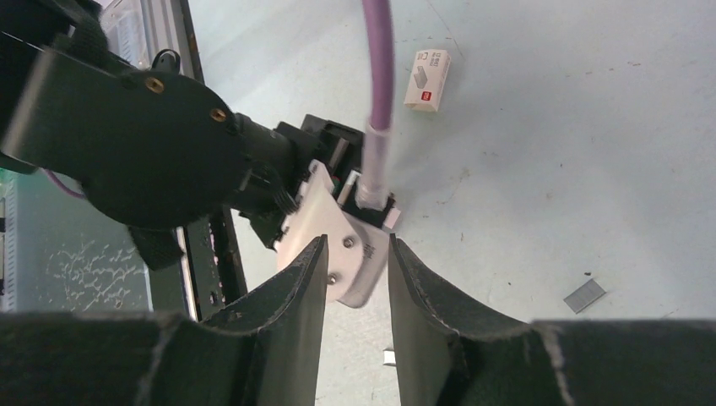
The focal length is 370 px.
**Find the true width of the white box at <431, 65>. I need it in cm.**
Around 3.3cm

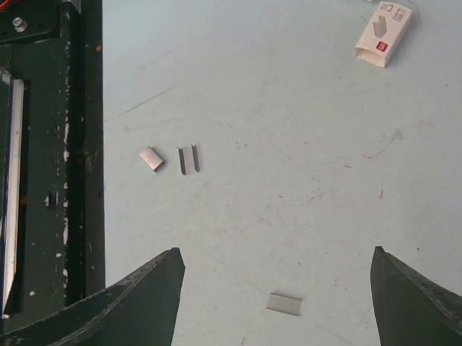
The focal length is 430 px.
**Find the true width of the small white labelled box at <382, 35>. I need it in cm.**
Around 3.1cm

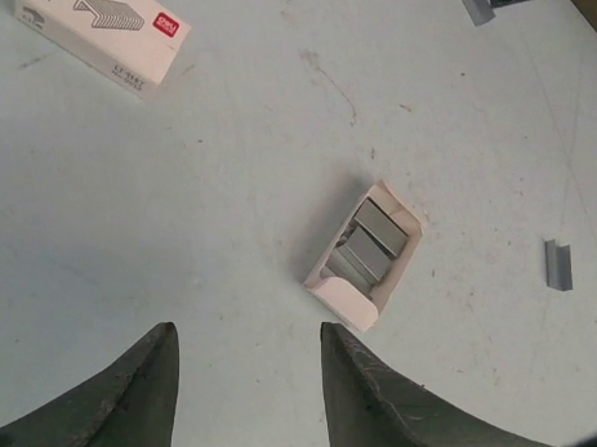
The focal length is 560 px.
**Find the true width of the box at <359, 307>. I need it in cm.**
Around 3.3cm

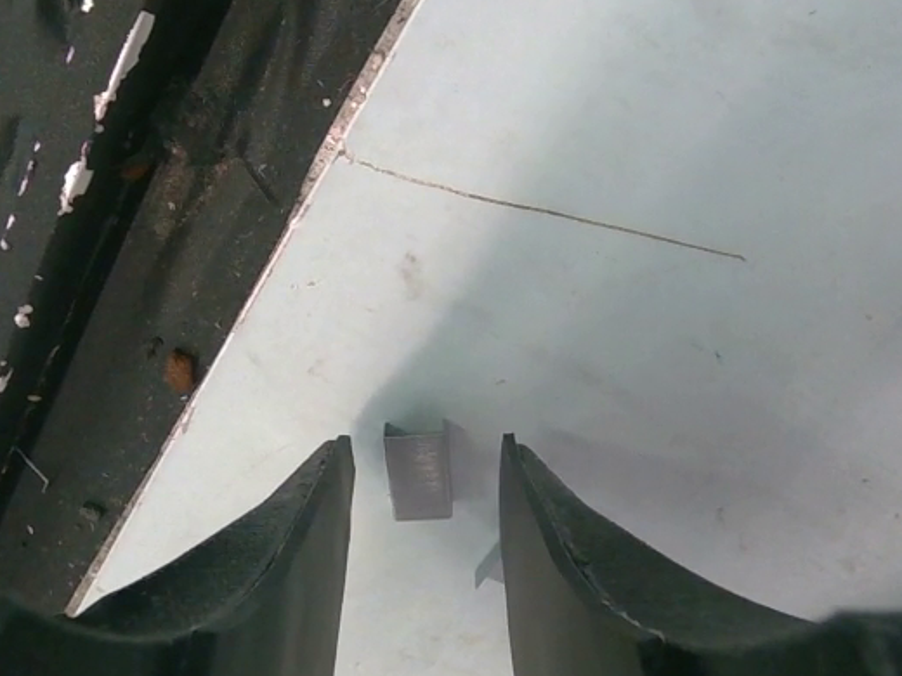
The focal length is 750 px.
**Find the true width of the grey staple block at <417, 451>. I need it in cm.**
Around 1.3cm

